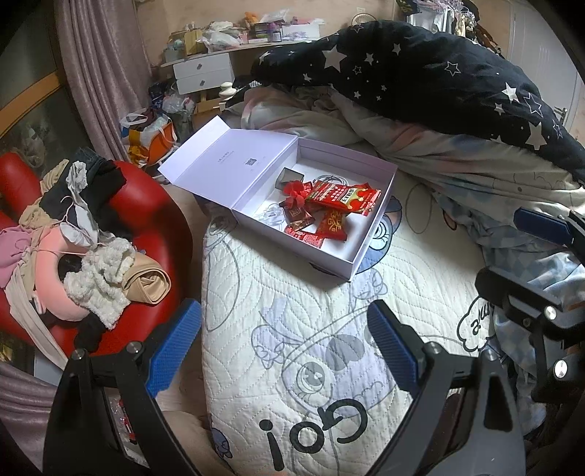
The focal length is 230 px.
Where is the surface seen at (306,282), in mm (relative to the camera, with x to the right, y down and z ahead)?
(32, 73, 337)

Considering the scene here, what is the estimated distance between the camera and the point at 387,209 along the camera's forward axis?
0.38 meters

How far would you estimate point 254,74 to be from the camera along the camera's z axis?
1.803 ft

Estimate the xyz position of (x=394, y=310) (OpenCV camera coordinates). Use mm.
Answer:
(162, 112, 293)

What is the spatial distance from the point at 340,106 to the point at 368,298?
42.4 centimetres

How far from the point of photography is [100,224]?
1.636 feet

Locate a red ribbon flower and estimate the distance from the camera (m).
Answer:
(297, 190), 0.397 m

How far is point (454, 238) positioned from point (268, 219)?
0.36 metres

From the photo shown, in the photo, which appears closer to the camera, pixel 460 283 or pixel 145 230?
pixel 460 283

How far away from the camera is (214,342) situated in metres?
0.29

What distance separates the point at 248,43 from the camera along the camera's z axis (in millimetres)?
1083

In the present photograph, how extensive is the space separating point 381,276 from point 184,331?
305 mm

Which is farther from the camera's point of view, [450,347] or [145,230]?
[145,230]

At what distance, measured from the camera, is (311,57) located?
0.36 meters

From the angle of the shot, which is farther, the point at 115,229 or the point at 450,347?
the point at 115,229

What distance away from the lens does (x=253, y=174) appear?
0.41 meters

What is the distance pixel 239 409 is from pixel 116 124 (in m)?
1.45

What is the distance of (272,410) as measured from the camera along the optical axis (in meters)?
0.23

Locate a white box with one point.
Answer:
[348, 261]
